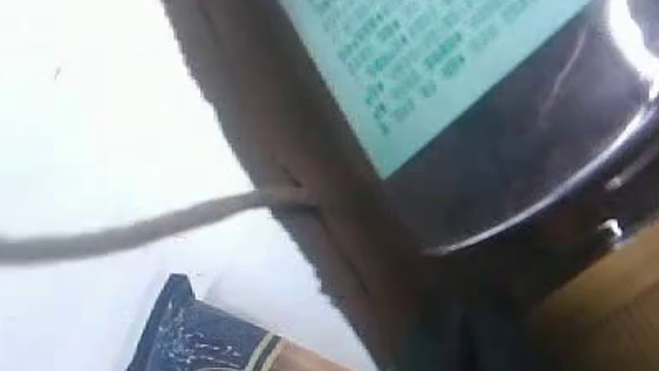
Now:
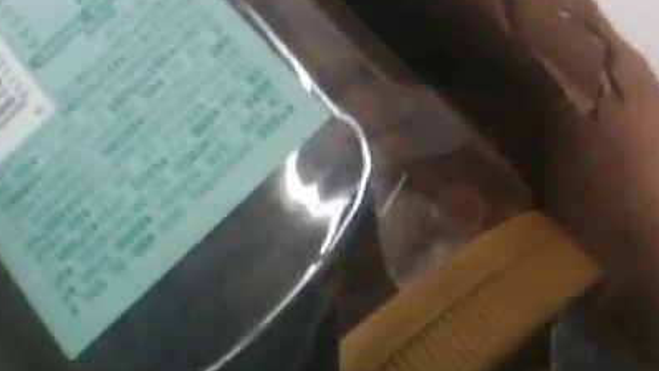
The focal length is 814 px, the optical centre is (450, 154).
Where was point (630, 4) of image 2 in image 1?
out of view
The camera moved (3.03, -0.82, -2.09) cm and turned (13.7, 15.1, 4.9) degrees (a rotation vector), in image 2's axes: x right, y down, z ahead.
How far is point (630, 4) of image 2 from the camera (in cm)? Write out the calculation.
In image 1: out of view, so can't triangulate
Depth by eye ≈ 47.8 cm
